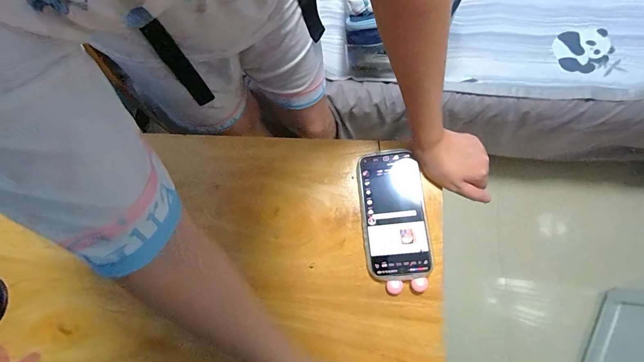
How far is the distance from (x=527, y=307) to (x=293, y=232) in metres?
1.556

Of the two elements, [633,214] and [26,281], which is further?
[633,214]

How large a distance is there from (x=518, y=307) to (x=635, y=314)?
471 mm

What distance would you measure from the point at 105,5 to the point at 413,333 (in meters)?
0.446

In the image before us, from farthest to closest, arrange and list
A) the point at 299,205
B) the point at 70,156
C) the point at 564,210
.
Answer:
the point at 564,210 → the point at 299,205 → the point at 70,156

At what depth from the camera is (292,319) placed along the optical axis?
1.353ft

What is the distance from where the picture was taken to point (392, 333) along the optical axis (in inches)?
15.80

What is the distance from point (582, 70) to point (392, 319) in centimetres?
88.5

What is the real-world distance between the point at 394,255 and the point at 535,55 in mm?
788

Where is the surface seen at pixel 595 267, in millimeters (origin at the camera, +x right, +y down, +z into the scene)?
(1198, 379, 1385)

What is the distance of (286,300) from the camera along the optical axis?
41.6 cm

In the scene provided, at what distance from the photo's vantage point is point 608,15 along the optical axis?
87.7 cm

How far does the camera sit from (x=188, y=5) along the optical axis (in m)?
0.396

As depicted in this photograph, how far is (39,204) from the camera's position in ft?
0.621

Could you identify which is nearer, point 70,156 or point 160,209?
point 70,156

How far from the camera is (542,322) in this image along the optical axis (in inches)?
56.53

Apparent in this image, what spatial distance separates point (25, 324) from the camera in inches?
17.89

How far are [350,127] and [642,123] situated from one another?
875 mm

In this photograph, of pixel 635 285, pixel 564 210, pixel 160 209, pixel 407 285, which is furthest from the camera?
pixel 564 210

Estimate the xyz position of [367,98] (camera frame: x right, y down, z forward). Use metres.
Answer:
(0.121, -0.221, 0.848)

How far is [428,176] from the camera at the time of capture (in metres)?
0.428

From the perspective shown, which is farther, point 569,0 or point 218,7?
point 569,0

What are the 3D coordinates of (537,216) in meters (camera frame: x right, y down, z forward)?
(1.103, 0.185, 1.617)
